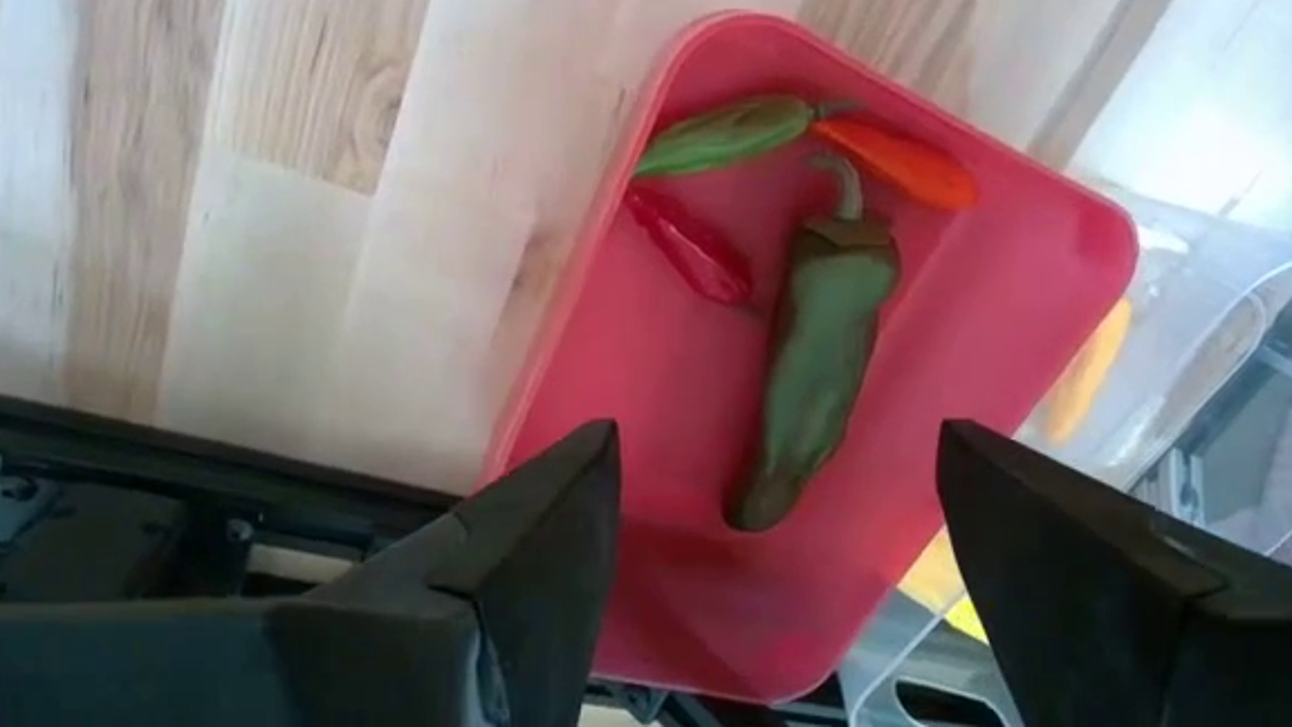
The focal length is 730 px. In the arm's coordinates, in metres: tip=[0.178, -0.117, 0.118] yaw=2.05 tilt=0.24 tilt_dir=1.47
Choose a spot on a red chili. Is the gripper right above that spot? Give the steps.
Red chili: at (689, 252)
Where the gripper would land: (667, 212)
Offset right in the picture: about 0.005 m
Offset up in the picture: about -0.012 m
Picture right, in the arm's axes = (cos(yaw), sin(yaw)) = (cos(2.05), sin(2.05)) = (-0.461, 0.887)
Picture up, in the arm's axes = (-sin(yaw), cos(yaw)) = (-0.887, -0.461)
Move = offset right * picture right + offset up * picture up = 0.005 * (-0.461, 0.887) + (-0.012) * (-0.887, -0.461) = (0.008, 0.010) m
New position = tip + move = (0.178, -0.117) + (0.008, 0.010) = (0.186, -0.107) m
Distance to move = sqrt(0.008^2 + 0.010^2) = 0.013 m
Lined up (within 0.02 m)? 0.013 < 0.02, so yes
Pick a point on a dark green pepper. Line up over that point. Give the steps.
Dark green pepper: at (808, 369)
Where the gripper would land: (667, 212)
Offset right in the picture: about 0.036 m
Offset up in the picture: about -0.043 m
Picture right, in the arm's axes = (cos(yaw), sin(yaw)) = (cos(2.05), sin(2.05)) = (-0.461, 0.887)
Picture up, in the arm's axes = (-sin(yaw), cos(yaw)) = (-0.887, -0.461)
Move = offset right * picture right + offset up * picture up = 0.036 * (-0.461, 0.887) + (-0.043) * (-0.887, -0.461) = (0.022, 0.052) m
New position = tip + move = (0.178, -0.117) + (0.022, 0.052) = (0.200, -0.065) m
Distance to move = sqrt(0.022^2 + 0.052^2) = 0.056 m
Already lined up (within 0.02 m)? 0.056 >= 0.02, so no
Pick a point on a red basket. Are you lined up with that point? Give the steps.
Red basket: at (640, 389)
Where the gripper would land: (667, 212)
Offset right in the picture: about -0.011 m
Offset up in the picture: about -0.064 m
Picture right, in the arm's axes = (cos(yaw), sin(yaw)) = (cos(2.05), sin(2.05)) = (-0.461, 0.887)
Picture up, in the arm's axes = (-sin(yaw), cos(yaw)) = (-0.887, -0.461)
Move = offset right * picture right + offset up * picture up = -0.011 * (-0.461, 0.887) + (-0.064) * (-0.887, -0.461) = (0.062, 0.020) m
New position = tip + move = (0.178, -0.117) + (0.062, 0.020) = (0.240, -0.097) m
Distance to move = sqrt(0.062^2 + 0.020^2) = 0.065 m
Lined up (within 0.02 m)? 0.065 >= 0.02, so no
